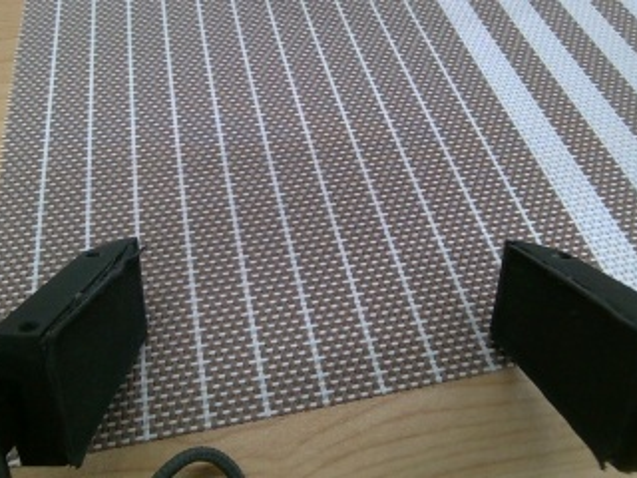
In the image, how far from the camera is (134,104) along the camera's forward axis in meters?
0.13

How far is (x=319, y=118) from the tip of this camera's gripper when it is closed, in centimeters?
4.8

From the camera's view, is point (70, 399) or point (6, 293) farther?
point (6, 293)

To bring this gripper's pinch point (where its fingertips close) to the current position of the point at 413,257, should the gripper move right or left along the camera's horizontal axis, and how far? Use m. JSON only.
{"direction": "right", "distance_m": 0.024}

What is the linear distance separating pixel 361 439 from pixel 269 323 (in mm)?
31

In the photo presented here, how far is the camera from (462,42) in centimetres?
15.5

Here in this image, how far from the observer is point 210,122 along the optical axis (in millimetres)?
129

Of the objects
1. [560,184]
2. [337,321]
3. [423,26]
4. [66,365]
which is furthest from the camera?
[423,26]

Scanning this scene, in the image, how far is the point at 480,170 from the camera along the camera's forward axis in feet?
0.42

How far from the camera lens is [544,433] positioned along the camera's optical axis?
3.71 inches

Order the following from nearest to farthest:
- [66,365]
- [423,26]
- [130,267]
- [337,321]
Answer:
[66,365] < [130,267] < [337,321] < [423,26]

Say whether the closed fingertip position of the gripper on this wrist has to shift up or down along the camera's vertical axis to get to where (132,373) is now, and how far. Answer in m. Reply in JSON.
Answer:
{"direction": "down", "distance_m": 0.022}

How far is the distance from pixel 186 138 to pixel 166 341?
0.200ft

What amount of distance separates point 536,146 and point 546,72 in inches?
1.34

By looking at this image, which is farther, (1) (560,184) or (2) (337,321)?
(1) (560,184)

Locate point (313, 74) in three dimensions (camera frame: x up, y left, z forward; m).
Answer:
(0.054, 0.002, 0.142)

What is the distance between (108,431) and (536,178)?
127 millimetres

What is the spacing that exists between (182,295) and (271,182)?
0.131 ft

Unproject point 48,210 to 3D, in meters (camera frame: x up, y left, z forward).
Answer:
(0.008, 0.073, 0.110)

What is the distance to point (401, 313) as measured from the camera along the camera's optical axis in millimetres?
104

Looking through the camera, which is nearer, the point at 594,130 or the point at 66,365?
the point at 66,365

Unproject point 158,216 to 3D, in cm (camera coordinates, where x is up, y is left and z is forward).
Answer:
(0.6, 4.3, 11.2)

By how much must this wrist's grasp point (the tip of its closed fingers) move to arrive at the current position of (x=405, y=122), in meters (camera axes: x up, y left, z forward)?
(0.043, -0.027, 0.020)

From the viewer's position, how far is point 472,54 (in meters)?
0.15

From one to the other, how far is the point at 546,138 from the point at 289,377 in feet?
0.34

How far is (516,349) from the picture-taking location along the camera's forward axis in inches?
3.45

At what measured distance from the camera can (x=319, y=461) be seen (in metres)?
0.09
